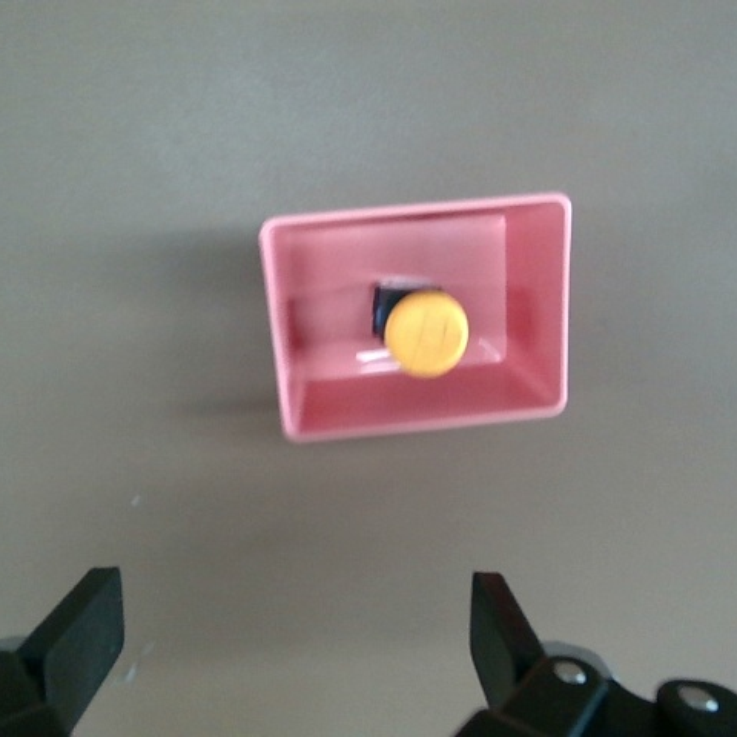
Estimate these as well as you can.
approach-axis distance from the gripper tips to the pink tray near (496, 254)	19.6 cm
fingertips → the yellow button near (427, 321)	14.6 cm
offset from gripper axis to the pink tray near (496, 254)	right 10.3 cm; up 10.6 cm
